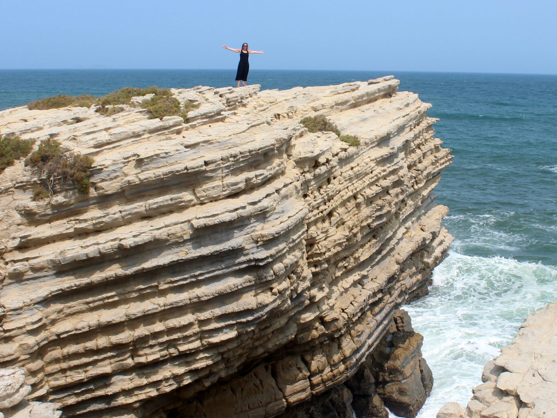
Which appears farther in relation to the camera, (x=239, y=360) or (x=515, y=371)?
(x=239, y=360)

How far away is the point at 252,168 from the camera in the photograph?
13.0 meters

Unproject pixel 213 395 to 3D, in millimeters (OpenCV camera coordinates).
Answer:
(-1762, 5048, 14993)

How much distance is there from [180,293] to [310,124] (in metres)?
6.84

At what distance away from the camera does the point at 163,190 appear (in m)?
12.1

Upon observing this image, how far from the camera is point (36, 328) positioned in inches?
432

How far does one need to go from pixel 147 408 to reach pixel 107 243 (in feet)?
13.9

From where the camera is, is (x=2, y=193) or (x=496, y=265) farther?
(x=496, y=265)

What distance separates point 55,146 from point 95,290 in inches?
131

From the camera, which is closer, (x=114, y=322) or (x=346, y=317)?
(x=114, y=322)

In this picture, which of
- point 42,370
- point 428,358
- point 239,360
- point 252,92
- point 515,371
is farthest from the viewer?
point 428,358

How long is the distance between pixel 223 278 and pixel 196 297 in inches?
29.0

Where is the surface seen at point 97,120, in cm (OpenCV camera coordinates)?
(-467, -228, 1451)

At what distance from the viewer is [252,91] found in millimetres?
18441

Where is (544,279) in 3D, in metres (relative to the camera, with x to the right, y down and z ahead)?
(13.25, 3.52, 28.62)

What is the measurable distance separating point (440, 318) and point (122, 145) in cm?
1741

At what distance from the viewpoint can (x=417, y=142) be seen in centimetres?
2138

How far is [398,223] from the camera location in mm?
18871

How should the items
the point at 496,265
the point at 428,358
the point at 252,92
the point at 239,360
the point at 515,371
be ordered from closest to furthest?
1. the point at 515,371
2. the point at 239,360
3. the point at 252,92
4. the point at 428,358
5. the point at 496,265

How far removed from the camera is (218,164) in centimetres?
1225

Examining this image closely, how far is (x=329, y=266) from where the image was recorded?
15280 mm

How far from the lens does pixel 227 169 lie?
12422mm

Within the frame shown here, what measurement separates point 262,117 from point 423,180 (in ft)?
27.2
